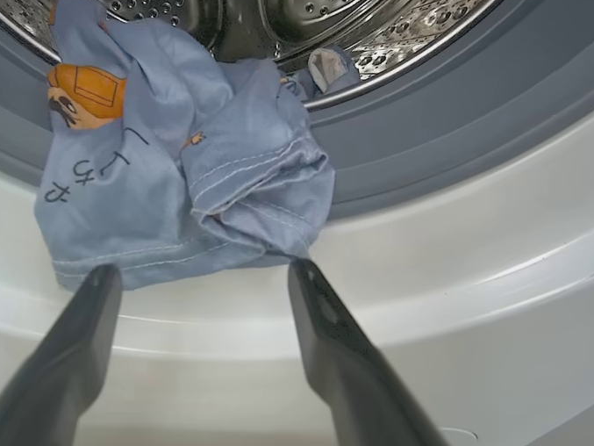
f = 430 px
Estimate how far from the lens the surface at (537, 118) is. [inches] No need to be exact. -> 6 in
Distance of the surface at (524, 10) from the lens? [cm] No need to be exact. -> 18 cm
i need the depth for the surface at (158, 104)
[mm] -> 171 mm
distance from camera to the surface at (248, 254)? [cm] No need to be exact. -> 16 cm
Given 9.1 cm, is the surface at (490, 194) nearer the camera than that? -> no
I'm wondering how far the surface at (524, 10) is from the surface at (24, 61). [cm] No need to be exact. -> 20 cm
